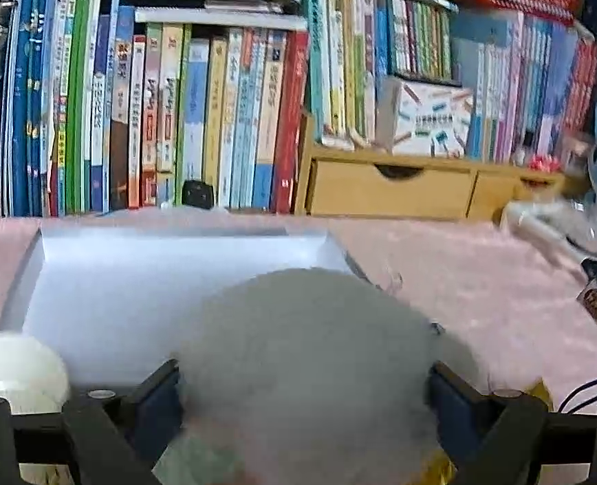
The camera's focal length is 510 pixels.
Please report the distance between the lens and the spot at (230, 388). (Unit: cm)
13.1 centimeters.
Check whether the distance from the camera to the spot at (115, 16) is below 100 centimeters.
Yep.
Let me check the distance from the spot at (507, 158) to the spot at (234, 14). (Unit: cm)
44.9 centimeters.
From where this photo was taken, how far away is the spot at (234, 14) (cm)?
54.5 centimeters.
Need depth of the spot at (196, 128) from the camera. (Unit: cm)
61.9 centimeters.
is the spot at (104, 256) behind the spot at (507, 158) depth-wise
Nope.
Distance between the spot at (230, 388) and the spot at (196, 128) please
(Unit: cm)
53.2 centimeters.
The spot at (115, 16) from the spot at (104, 256), distance (cm)?
26.5 centimeters.
